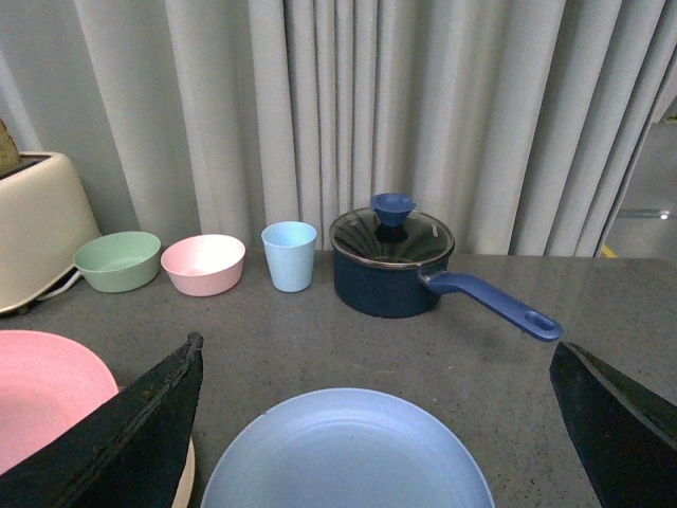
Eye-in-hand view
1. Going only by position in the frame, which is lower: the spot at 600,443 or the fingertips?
The spot at 600,443
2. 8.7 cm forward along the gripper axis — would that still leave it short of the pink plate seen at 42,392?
Yes
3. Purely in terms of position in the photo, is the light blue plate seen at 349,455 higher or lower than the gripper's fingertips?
Lower
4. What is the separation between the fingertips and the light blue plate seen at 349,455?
~32.0 cm
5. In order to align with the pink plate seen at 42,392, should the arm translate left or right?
Left
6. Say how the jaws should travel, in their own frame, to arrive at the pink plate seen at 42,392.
28.4 cm to the left, 23.2 cm down, 19.7 cm forward
